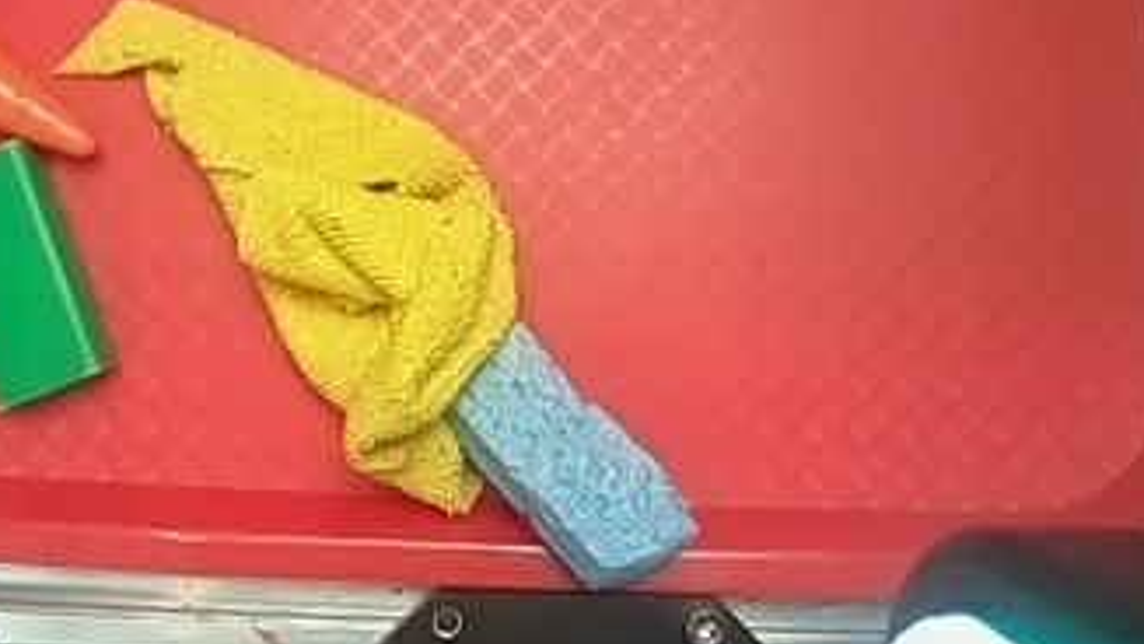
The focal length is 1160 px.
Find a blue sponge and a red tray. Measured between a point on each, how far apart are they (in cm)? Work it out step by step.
Blue sponge: pixel (572, 463), depth ≈ 24.8 cm
Red tray: pixel (914, 281), depth ≈ 28.4 cm
Gap in the image plane ≈ 9.8 cm
Depth gap = 28.4 − 24.8 = 3.6 cm
Straight-line distance = √(gap in the image plane² + depth gap²) = √(9.8² + 3.6²) = 10.4 cm
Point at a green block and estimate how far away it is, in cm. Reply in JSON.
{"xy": [15, 278], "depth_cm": 26.9}
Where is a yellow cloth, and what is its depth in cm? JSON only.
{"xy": [337, 229], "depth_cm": 25.3}
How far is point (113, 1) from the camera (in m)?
0.293
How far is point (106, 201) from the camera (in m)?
0.287
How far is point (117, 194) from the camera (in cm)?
28.7
